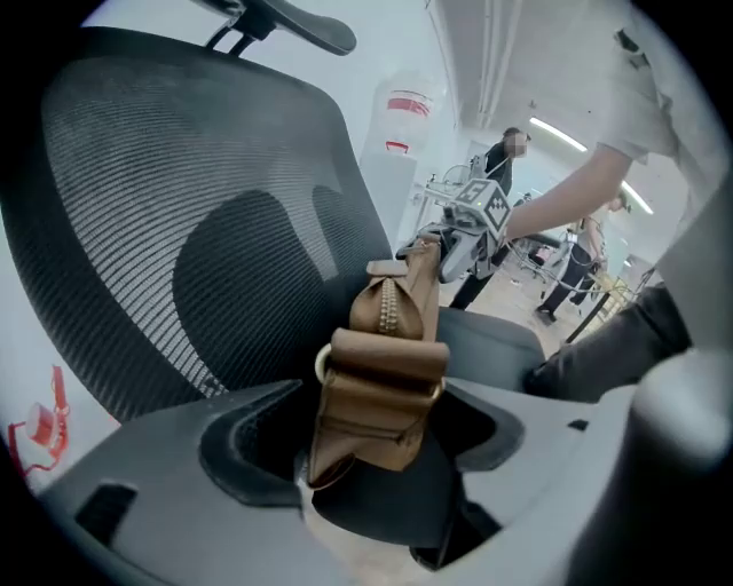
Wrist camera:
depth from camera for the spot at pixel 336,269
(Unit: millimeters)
198 millimeters.
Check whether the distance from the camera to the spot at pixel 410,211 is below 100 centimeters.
Yep.
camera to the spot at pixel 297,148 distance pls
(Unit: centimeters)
17.4 centimeters.
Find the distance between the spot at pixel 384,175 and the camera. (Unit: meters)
0.724 meters.
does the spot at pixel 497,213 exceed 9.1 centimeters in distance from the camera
Yep.
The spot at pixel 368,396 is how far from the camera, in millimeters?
66 millimeters.
